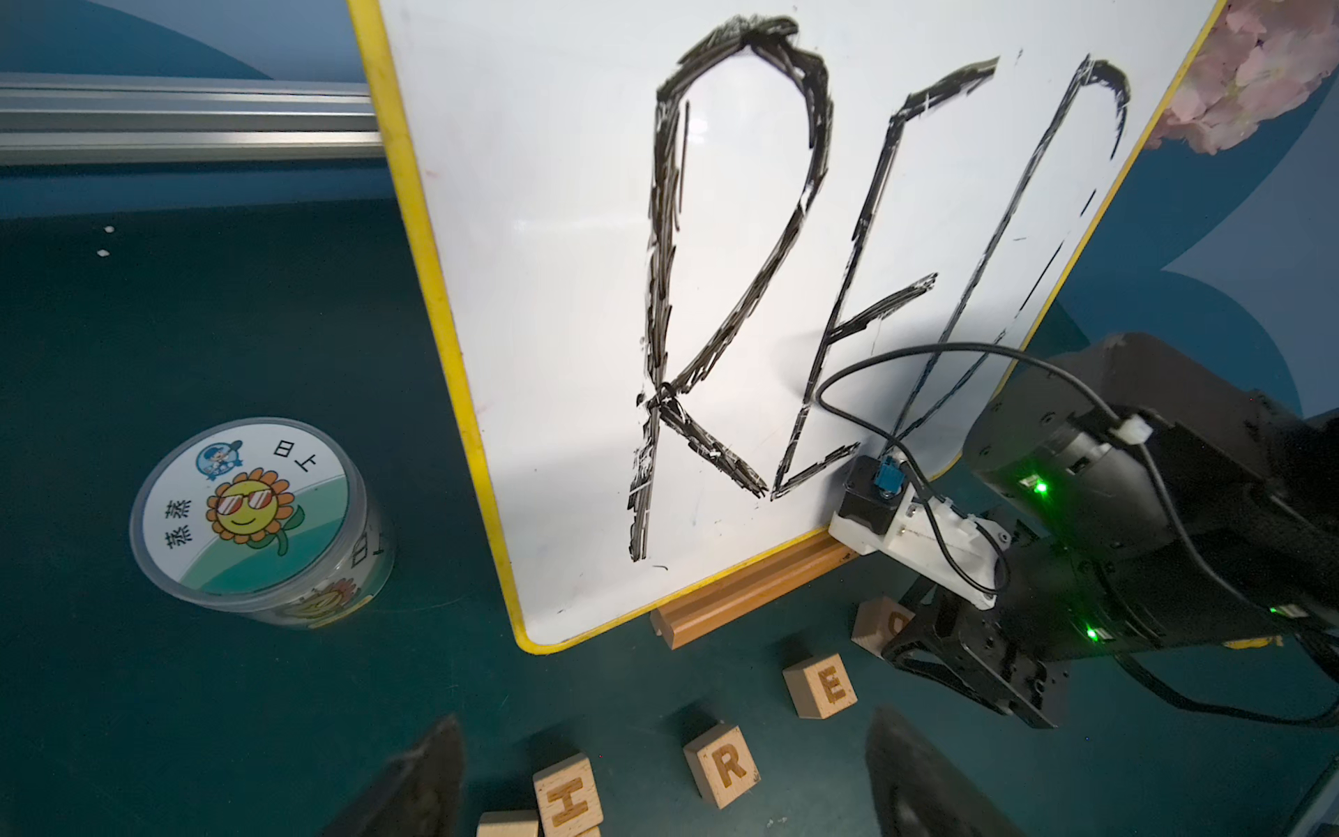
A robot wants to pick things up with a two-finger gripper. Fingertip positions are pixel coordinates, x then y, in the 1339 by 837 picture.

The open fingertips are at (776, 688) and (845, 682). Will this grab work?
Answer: Yes

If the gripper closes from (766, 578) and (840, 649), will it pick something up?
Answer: No

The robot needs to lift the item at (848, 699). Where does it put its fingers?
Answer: [[795, 636], [827, 737]]

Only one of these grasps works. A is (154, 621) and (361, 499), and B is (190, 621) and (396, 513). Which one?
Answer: B

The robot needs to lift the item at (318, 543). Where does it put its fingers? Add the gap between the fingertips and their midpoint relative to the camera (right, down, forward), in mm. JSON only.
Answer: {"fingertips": [[197, 614], [352, 453]], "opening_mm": 90, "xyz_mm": [-187, 33, 231]}

